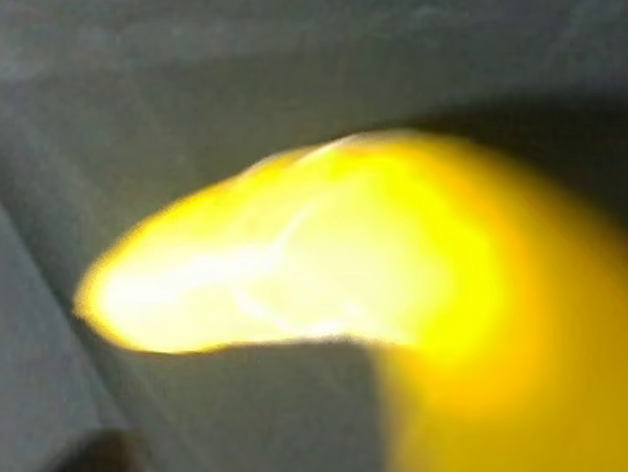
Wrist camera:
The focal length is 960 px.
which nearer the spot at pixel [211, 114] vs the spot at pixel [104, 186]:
the spot at pixel [211, 114]
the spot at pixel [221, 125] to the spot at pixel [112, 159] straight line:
0.044 m
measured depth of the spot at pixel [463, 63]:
0.172 m
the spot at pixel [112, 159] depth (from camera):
0.250 m
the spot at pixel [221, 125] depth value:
0.219 m
